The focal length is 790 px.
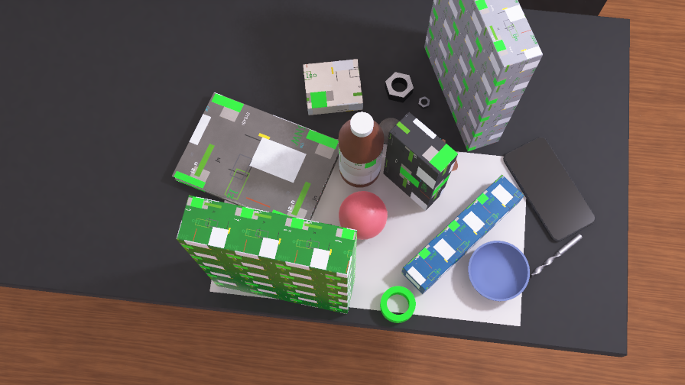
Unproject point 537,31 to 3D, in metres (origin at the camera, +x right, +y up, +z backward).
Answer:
(0.312, 0.257, -1.259)

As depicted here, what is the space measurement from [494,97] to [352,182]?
26.3 centimetres

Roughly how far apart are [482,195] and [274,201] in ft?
0.99

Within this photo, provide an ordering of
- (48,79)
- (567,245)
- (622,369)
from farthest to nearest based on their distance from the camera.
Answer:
(622,369) > (48,79) > (567,245)

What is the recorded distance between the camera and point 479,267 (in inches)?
44.92

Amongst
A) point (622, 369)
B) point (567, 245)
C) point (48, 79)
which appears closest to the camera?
point (567, 245)

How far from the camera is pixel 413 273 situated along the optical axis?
43.55 inches

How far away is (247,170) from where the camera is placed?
1.17 meters

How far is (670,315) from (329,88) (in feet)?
3.77

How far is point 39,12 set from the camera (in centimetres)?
127.4

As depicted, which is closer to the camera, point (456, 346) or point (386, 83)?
point (386, 83)

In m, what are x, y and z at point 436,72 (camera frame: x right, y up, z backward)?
(0.146, 0.188, -1.229)

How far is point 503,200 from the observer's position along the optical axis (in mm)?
1137

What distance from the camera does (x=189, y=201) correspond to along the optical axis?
878mm

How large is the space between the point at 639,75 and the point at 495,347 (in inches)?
32.29

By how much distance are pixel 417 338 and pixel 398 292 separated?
0.79m

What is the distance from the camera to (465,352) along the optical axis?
1.86 metres

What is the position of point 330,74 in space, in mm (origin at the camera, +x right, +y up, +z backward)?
(-18, 181, -1209)

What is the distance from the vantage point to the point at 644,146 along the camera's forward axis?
6.599 feet

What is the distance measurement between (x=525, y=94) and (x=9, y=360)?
4.465 feet

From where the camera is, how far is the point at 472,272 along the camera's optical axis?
1.13m

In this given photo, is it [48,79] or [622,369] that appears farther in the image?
[622,369]
